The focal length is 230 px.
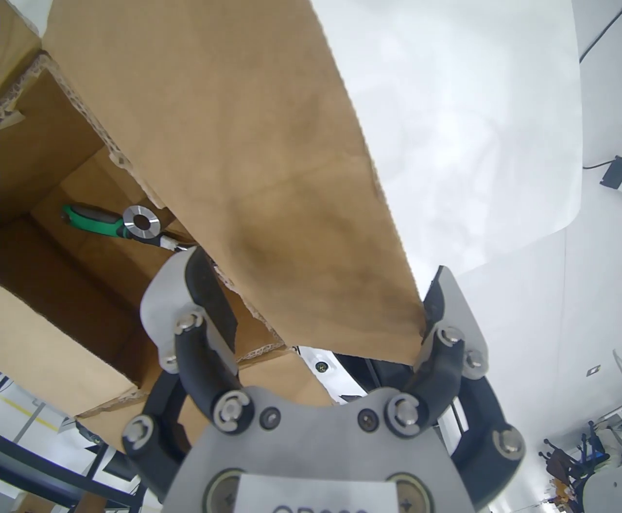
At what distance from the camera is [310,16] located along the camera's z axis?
62 millimetres

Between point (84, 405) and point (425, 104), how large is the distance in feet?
1.693

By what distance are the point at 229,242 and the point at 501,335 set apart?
1.755 meters

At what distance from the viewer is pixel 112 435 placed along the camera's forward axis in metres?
0.252

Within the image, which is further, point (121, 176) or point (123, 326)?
point (123, 326)

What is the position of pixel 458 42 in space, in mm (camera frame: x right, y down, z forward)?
(145, -222, 221)

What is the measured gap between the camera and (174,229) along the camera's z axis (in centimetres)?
30.2

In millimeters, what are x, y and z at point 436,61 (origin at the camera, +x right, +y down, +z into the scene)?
(125, -205, 231)

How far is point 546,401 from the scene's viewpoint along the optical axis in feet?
5.651

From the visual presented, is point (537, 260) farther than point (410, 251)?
Yes

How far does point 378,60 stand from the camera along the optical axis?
9.03 inches

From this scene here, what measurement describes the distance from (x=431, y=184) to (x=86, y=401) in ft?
1.591

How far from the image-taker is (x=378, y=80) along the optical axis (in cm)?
23.8

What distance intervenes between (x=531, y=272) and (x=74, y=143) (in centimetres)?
164.5

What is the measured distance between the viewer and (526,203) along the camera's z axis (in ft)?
1.023

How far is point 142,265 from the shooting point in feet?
1.067

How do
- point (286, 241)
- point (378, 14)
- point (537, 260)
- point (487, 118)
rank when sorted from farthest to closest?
point (537, 260) → point (487, 118) → point (378, 14) → point (286, 241)

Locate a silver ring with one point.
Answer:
(141, 220)
